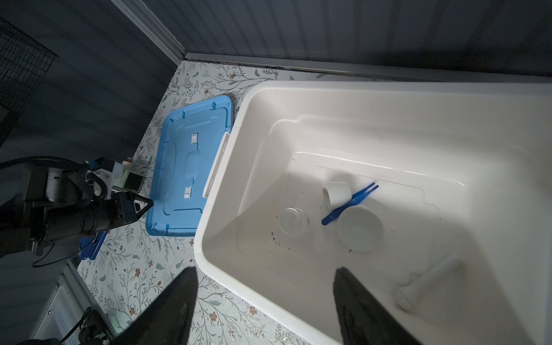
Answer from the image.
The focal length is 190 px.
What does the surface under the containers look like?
It is a pale surface with a floral or leafy pattern.

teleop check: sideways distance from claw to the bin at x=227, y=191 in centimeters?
4.8 cm left.

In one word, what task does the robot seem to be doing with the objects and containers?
Sorting

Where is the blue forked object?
Inside the large white tub

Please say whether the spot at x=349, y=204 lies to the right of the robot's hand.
Yes.

